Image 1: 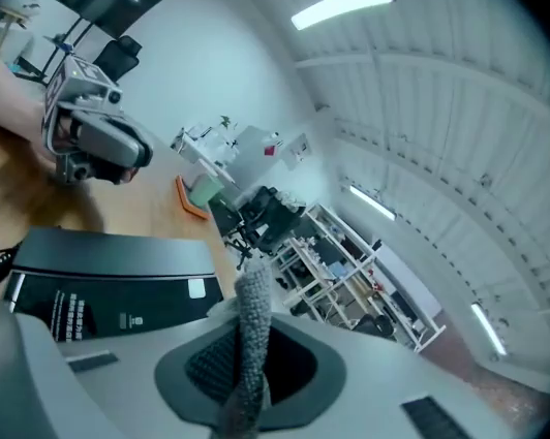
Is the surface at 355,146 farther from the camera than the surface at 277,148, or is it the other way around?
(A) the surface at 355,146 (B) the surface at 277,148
A
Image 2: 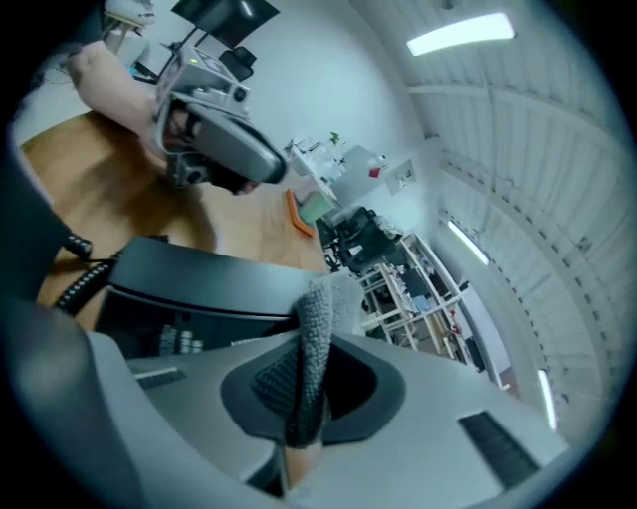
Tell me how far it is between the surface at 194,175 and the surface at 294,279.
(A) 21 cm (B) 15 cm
B
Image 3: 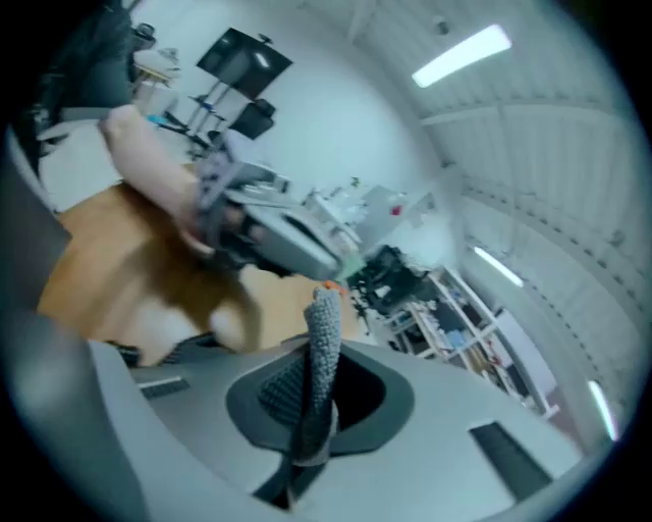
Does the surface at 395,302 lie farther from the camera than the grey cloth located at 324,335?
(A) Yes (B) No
A
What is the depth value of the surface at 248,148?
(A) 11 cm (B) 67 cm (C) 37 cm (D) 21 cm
A
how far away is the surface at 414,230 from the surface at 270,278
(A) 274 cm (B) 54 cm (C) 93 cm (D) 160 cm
A
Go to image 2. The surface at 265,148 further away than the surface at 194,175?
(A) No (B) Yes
A
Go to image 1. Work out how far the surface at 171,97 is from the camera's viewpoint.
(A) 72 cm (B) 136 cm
B
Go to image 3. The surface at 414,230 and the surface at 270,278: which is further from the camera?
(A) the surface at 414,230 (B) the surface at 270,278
A
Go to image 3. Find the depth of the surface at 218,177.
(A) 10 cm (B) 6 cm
A
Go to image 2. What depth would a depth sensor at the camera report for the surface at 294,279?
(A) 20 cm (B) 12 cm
B
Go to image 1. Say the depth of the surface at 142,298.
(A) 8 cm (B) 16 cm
A
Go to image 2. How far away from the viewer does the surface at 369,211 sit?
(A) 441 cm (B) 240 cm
B
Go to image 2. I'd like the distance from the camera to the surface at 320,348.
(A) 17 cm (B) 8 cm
B
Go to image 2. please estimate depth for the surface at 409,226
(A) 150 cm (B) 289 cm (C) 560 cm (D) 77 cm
B
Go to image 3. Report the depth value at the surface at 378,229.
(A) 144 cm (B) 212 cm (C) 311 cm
B
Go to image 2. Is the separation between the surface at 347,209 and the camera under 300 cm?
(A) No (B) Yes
B
